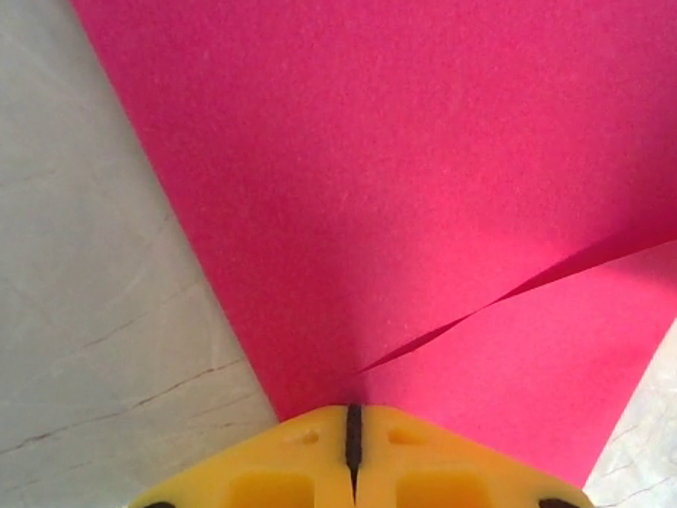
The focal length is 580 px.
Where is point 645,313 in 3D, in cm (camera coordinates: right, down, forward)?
(5.9, 1.1, 10.9)

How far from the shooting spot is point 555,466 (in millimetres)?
118

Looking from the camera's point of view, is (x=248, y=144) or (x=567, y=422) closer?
(x=248, y=144)

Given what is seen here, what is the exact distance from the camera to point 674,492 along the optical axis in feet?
0.48

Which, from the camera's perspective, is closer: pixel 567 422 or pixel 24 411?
pixel 24 411

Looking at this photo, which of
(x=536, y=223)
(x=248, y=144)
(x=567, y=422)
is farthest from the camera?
(x=567, y=422)

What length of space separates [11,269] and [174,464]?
3.8 centimetres

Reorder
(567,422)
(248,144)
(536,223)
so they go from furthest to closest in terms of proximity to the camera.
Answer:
(567,422) > (536,223) > (248,144)

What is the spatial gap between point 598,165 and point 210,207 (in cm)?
6.0

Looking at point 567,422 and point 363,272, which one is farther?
point 567,422

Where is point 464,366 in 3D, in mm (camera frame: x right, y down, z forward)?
(21, 19, 97)

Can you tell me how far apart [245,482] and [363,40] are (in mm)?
56

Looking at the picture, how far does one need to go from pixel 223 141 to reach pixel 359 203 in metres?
0.02

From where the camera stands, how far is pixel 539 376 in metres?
0.10

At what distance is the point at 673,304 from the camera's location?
0.11 m

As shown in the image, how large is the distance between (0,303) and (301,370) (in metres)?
0.04

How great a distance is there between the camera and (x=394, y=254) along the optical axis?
0.270 ft

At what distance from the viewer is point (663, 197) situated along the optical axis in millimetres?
98

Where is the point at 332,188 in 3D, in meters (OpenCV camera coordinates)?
(-0.001, -0.008, 0.074)

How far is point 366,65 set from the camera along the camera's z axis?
6.9cm

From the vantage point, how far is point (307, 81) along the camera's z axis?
0.220 ft

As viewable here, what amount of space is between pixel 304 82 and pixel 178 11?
16 millimetres

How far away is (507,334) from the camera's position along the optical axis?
3.84 inches
